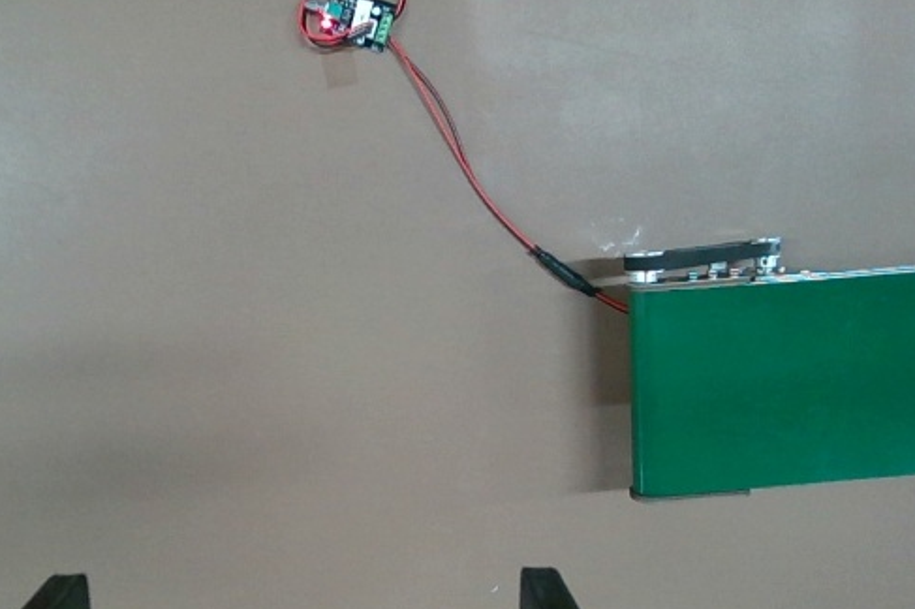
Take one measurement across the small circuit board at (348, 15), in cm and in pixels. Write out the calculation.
Real size ≈ 5.0 cm
Edges: (323, 7), (389, 29)
Apparent size = √((389 − 323)² + (29 − 7)²) = 70 px
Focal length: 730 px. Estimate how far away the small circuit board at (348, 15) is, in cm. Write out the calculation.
Distance from the camera = focal length × real size / apparent size = 730 × 5.0 / 70 = 52.1 cm
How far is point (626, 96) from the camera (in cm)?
54.2
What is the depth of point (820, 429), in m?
0.506
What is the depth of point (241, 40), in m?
0.537
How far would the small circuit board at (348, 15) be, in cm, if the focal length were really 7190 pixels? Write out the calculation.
Distance from the camera = focal length × real size / apparent size = 7190 × 5.0 / 70 = 513.6 cm
